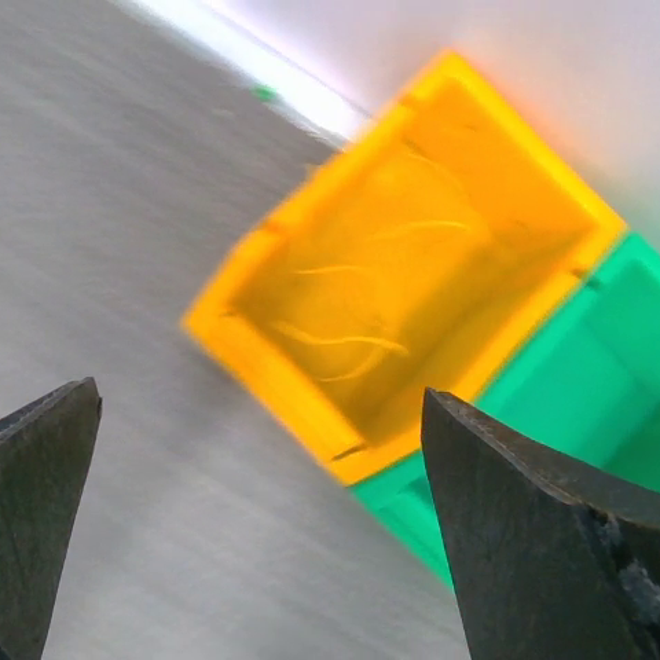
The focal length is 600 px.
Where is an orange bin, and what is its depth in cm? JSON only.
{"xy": [392, 282], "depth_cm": 34.3}
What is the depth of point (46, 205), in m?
0.328
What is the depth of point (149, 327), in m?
0.328
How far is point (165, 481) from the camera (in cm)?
32.2
